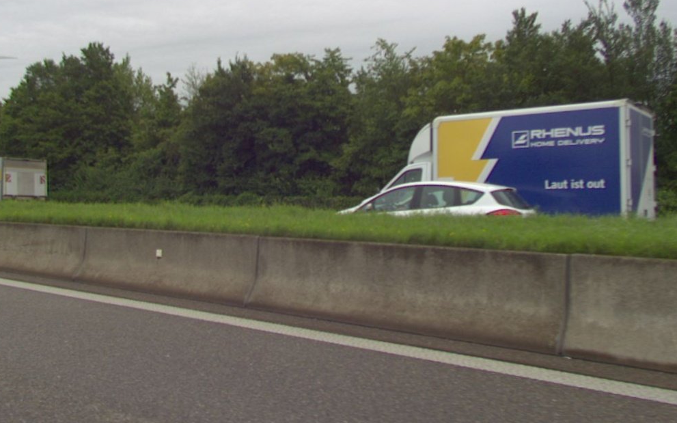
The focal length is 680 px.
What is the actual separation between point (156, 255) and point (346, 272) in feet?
10.0

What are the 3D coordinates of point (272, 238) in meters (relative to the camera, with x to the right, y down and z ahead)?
(-0.78, 0.30, 7.94)

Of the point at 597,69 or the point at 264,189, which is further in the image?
the point at 264,189

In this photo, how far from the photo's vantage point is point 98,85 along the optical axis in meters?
64.9

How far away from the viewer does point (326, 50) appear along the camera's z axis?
4928 cm

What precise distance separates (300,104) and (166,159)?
726 inches

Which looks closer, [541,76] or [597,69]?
[597,69]

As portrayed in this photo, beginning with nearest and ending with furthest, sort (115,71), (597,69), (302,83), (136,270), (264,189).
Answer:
(136,270) < (597,69) < (264,189) < (302,83) < (115,71)

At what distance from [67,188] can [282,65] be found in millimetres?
19792

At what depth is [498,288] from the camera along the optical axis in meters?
6.38

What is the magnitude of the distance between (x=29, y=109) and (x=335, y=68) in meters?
37.5

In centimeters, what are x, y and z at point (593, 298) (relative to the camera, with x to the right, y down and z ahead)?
(207, 68, 596)

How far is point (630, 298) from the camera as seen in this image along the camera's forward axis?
5855 millimetres

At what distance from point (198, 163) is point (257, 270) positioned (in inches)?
1727

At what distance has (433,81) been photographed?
4327cm

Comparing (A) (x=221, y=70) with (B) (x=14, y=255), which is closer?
(B) (x=14, y=255)

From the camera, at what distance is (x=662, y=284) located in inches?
226

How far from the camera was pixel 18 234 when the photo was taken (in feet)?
36.5

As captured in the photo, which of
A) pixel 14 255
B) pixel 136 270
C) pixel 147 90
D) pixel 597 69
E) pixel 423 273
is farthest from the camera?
pixel 147 90

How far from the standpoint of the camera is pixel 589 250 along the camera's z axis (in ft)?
20.3

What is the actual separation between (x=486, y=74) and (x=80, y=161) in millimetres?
38936

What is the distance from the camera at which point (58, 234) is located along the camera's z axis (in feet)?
34.1

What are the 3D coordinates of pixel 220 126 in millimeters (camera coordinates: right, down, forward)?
(-8596, -6040, 48820)
